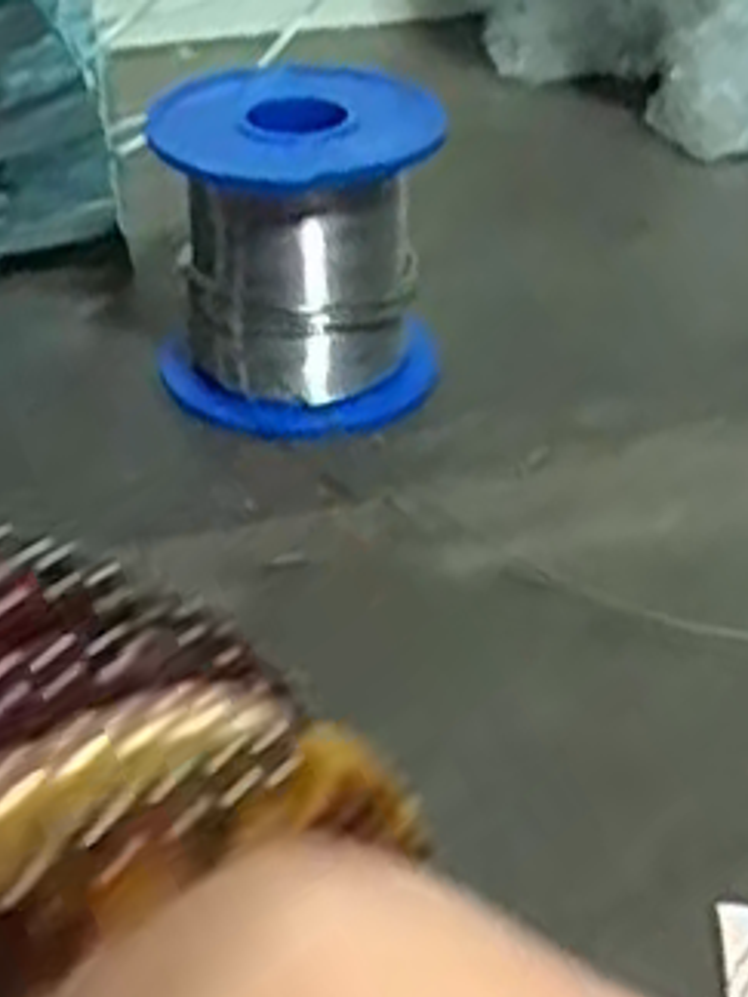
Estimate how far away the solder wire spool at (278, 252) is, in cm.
40.7
